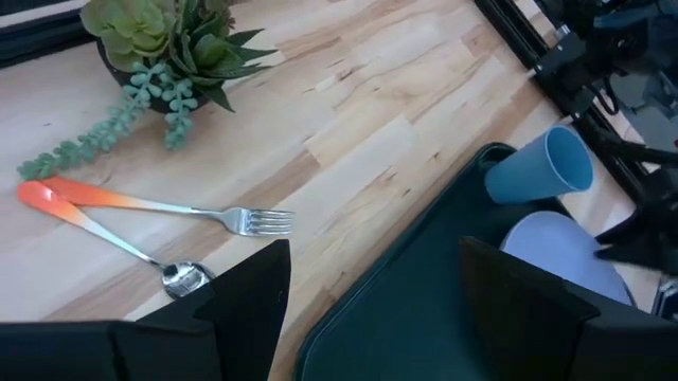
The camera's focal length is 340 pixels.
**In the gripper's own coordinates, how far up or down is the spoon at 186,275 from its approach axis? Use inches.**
down by 4.2 inches

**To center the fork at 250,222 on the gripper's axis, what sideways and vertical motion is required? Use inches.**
left by 3.9 inches; down by 3.2 inches

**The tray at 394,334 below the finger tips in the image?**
yes

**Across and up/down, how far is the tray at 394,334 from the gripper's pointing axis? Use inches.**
right by 1.7 inches; down by 7.9 inches

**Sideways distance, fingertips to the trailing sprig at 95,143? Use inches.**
left by 8.6 inches

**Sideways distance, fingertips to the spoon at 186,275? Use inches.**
left by 5.6 inches

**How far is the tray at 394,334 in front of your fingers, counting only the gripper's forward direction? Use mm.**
186 millimetres

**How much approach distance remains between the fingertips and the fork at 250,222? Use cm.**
20.1 centimetres

